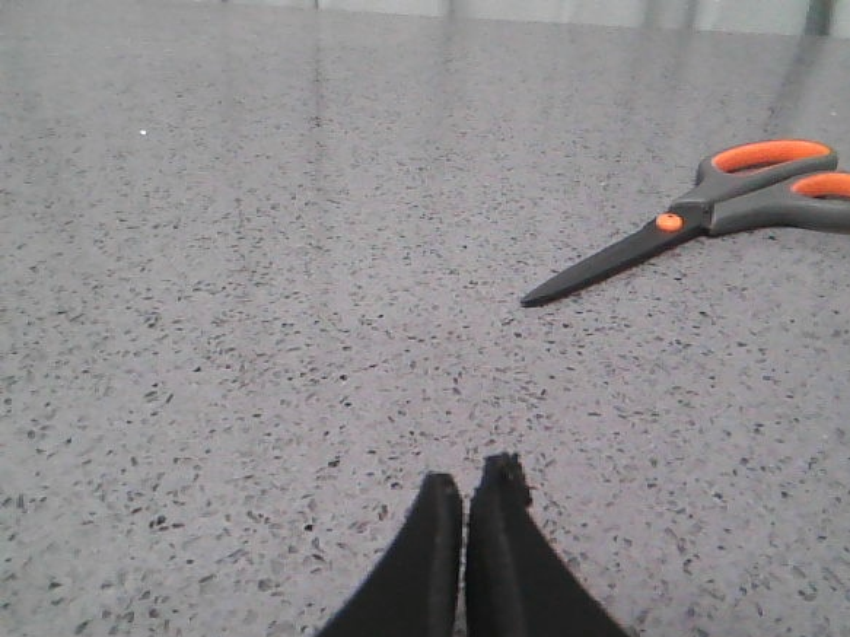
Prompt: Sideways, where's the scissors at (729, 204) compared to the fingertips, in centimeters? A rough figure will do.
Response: right 11 cm

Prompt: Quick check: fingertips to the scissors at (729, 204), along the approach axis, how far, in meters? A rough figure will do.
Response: 0.20 m

